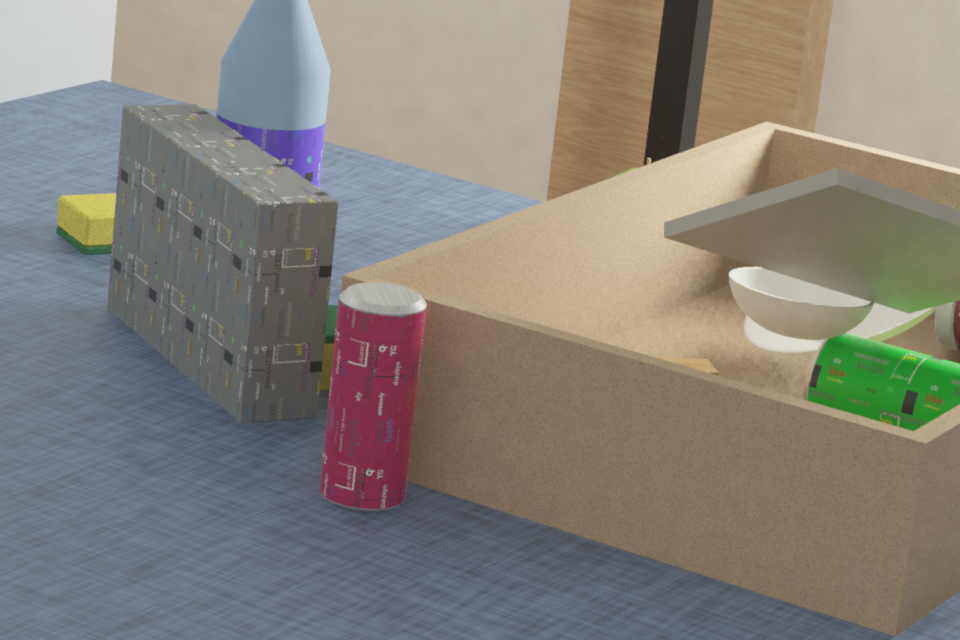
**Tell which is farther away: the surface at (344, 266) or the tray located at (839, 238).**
the surface at (344, 266)

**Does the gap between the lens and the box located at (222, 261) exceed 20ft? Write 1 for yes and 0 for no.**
0

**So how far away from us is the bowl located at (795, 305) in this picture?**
~7ft

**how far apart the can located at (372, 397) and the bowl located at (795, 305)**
~1ft

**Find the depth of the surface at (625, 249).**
~8ft

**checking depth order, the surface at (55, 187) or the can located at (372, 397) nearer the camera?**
the can located at (372, 397)

